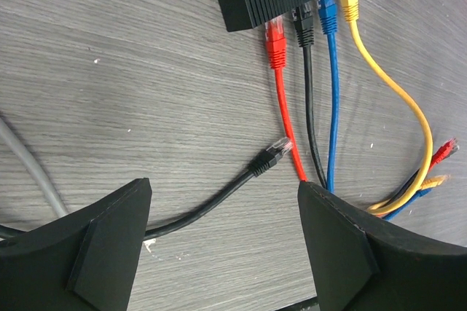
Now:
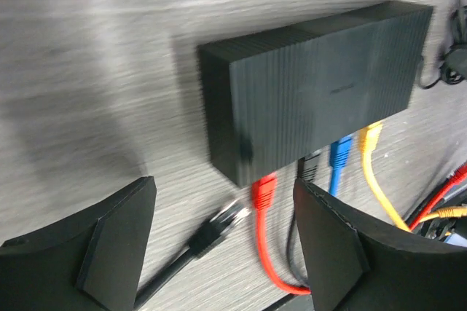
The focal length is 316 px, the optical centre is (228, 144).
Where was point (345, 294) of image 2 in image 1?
on the gripper
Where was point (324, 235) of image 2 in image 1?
on the gripper
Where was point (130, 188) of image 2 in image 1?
on the gripper
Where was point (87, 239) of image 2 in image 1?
on the gripper
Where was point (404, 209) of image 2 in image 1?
hidden
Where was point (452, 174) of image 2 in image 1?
hidden
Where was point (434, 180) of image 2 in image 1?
hidden
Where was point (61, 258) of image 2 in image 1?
on the gripper
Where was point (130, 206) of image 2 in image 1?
on the gripper
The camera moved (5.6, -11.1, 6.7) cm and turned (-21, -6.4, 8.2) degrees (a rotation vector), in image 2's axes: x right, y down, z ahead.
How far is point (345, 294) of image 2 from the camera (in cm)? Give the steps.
Match in image 1: it moves with the camera, so can't triangulate
Estimated depth ≈ 8.5 cm
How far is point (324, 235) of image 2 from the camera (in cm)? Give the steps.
Match in image 1: it moves with the camera, so can't triangulate
Estimated depth ≈ 10.3 cm
